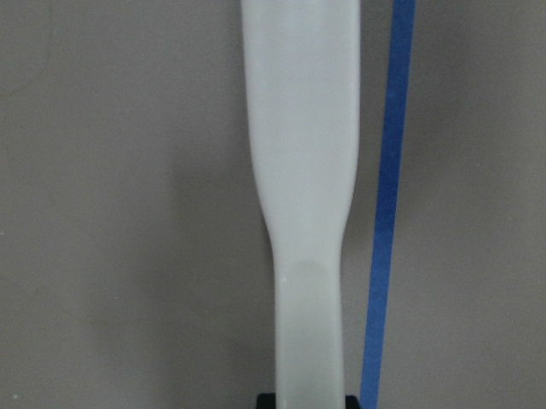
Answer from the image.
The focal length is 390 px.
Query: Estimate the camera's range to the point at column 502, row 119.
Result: Approximately 18.9 centimetres.
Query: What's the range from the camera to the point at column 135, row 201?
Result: It's 20.6 centimetres away.
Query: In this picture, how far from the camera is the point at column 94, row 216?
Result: Around 20.9 centimetres.
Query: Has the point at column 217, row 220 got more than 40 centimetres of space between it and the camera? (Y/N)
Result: N
